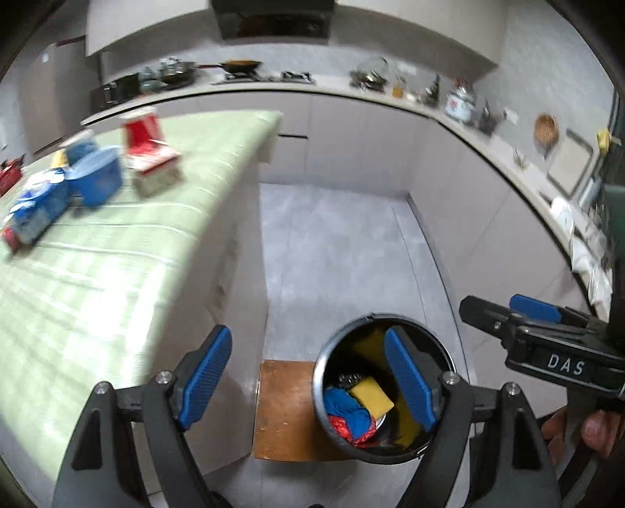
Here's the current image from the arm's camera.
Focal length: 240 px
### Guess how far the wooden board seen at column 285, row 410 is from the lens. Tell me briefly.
Looks like 0.463 metres.

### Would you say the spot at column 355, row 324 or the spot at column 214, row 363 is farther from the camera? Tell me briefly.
The spot at column 355, row 324, it's more distant.

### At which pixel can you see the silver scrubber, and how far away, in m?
column 348, row 379, 0.502 metres

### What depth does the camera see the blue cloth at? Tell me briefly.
Depth: 0.450 metres.

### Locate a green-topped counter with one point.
column 117, row 250

